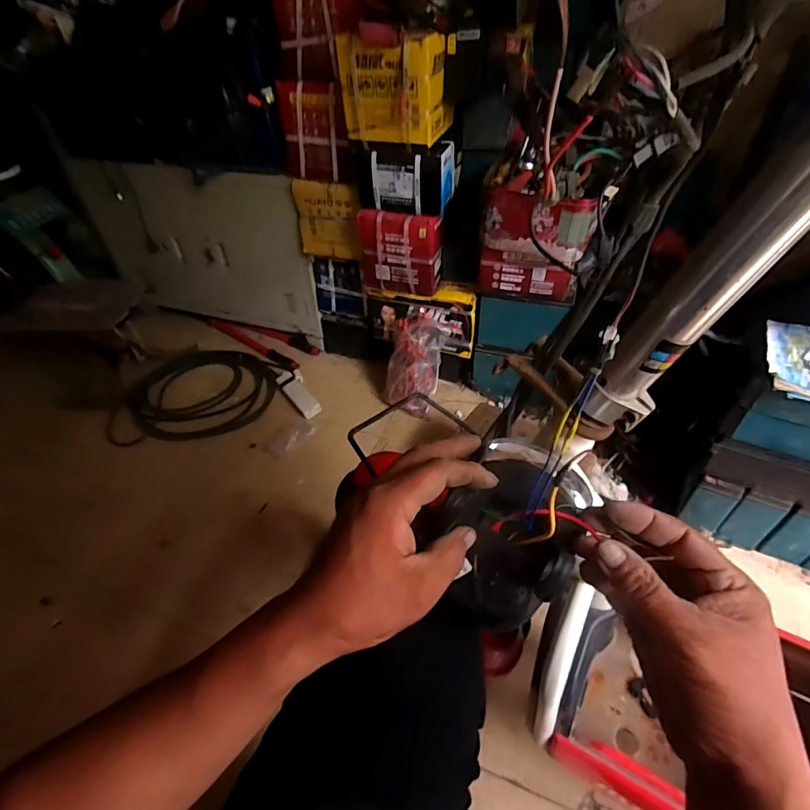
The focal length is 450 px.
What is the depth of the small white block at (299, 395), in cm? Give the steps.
Edges: (282, 373), (313, 417)
Actual size ≈ 15.9 cm
Apparent size = √((313 − 282)² + (417 − 373)²) = 54 px
Distance = focal length × actual size ÷ apparent size = 450 × 15.9 ÷ 54 = 132.5 cm
